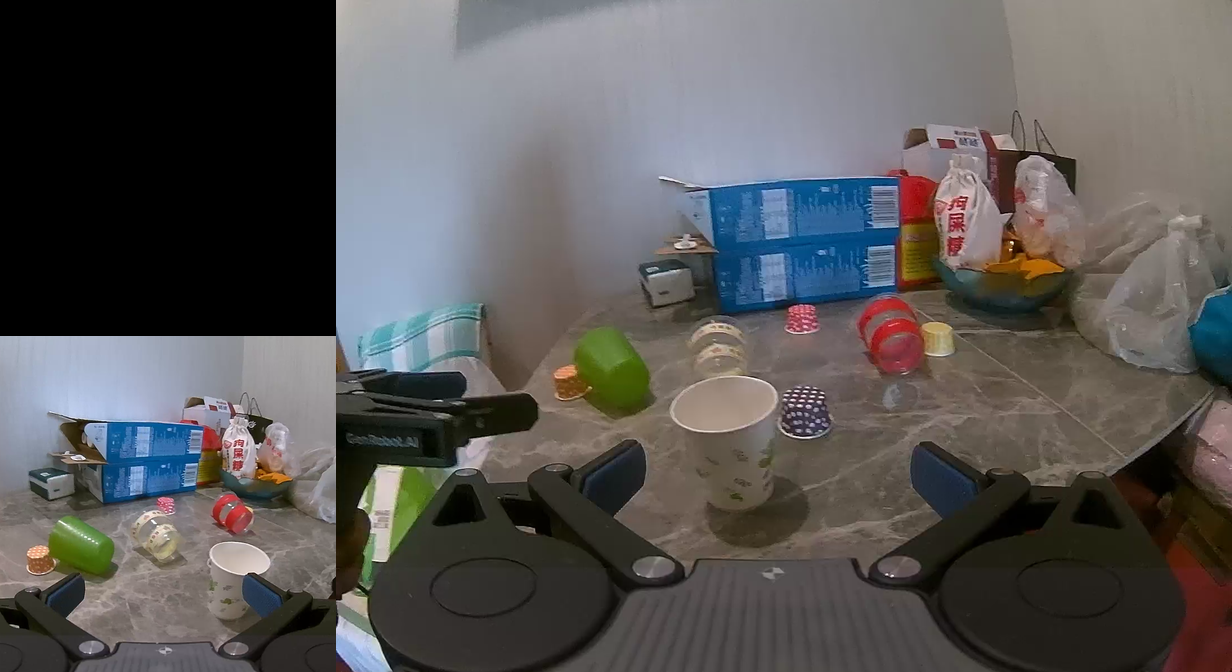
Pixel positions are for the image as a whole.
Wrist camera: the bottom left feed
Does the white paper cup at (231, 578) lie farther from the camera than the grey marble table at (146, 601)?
No.
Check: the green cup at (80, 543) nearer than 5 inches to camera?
No.
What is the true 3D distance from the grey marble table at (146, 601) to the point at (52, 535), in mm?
163 millimeters.
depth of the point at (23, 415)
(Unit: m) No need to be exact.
0.61 meters.
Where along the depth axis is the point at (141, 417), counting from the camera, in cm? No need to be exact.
87 centimeters.
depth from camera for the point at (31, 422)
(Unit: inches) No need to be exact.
25 inches.
